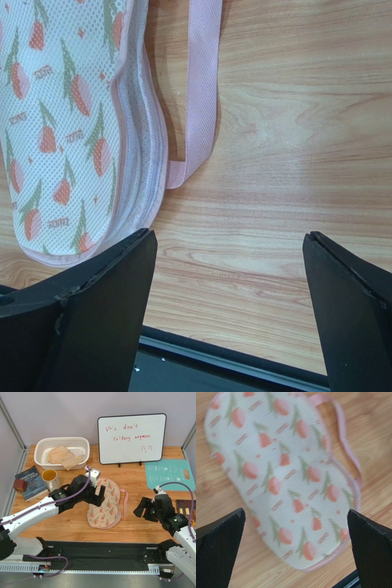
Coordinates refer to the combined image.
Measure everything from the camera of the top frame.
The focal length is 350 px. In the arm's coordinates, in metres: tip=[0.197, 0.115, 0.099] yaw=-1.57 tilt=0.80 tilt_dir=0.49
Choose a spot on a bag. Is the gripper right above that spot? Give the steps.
Bag: at (61, 122)
Spot straight below the gripper: (289, 196)
Offset right in the image ≈ -0.176 m
Offset up in the image ≈ 0.050 m
Image right, in the arm's axes = (cos(yaw), sin(yaw)) = (cos(-1.57), sin(-1.57)) = (0.001, -1.000)
Image up, in the arm's axes = (-sin(yaw), cos(yaw)) = (1.000, 0.001)
Move = offset right × image right + offset up × image up = -0.176 × (0.001, -1.000) + 0.050 × (1.000, 0.001) = (0.050, 0.176) m
New position = tip + move = (0.197, 0.115) + (0.050, 0.176) = (0.247, 0.291) m
Distance to move = √(0.050² + 0.176²) = 0.183 m
Lined up (within 0.02 m)? 0.183 ≥ 0.02, so no
